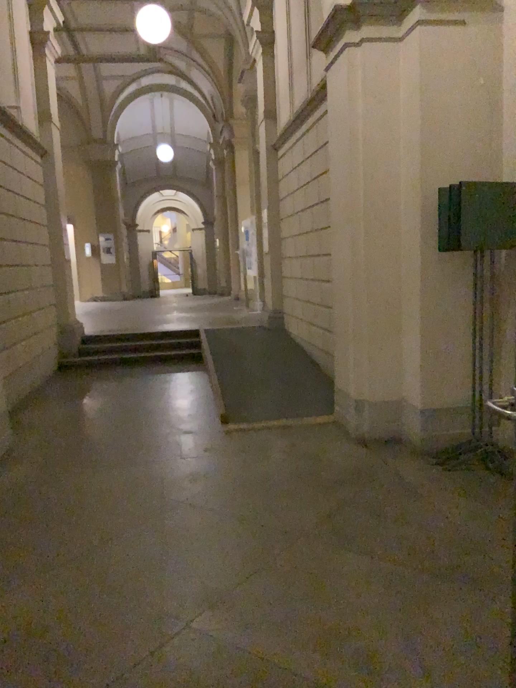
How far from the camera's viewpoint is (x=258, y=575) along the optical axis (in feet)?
8.38

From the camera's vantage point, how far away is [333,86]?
4.13 metres

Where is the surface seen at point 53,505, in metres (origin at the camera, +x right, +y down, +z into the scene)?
(-1.20, 0.99, 3.38)

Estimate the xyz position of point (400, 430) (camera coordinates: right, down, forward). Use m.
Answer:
(1.06, 0.69, 4.23)

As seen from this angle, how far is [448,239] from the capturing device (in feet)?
12.0

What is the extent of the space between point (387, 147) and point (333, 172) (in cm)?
41

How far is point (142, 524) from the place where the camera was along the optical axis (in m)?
3.09

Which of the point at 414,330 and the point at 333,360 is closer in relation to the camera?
the point at 414,330

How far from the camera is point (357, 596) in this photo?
7.77ft

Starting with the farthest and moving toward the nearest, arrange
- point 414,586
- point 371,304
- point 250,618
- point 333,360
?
point 333,360, point 371,304, point 414,586, point 250,618

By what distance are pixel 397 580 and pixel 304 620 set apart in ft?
1.61

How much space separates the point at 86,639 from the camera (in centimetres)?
216

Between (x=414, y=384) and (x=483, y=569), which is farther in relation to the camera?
(x=414, y=384)

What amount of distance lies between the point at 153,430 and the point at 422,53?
3.44 metres

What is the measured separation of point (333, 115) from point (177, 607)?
11.0 ft

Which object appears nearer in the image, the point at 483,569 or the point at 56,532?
the point at 483,569

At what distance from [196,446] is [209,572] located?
1805 millimetres

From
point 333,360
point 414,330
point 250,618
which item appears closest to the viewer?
point 250,618

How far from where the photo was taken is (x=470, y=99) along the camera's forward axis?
3.76 meters

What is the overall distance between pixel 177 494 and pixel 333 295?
1.94m

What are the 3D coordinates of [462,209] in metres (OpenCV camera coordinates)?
(1.25, -0.77, 3.50)

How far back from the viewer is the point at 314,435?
179 inches

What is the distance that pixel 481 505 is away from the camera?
3172 millimetres
